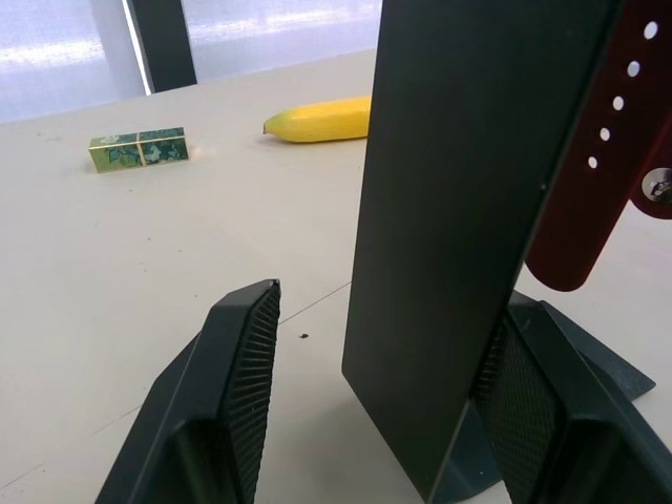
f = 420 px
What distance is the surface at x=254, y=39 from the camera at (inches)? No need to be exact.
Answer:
Roughly 27 in
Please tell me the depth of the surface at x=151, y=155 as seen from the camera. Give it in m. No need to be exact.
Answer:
Roughly 0.33 m
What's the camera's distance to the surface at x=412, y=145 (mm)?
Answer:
Roughly 82 mm
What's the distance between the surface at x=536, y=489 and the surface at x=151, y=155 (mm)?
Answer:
Roughly 334 mm
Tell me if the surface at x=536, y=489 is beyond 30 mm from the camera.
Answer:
Yes
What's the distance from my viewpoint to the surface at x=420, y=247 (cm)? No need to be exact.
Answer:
Roughly 8 cm
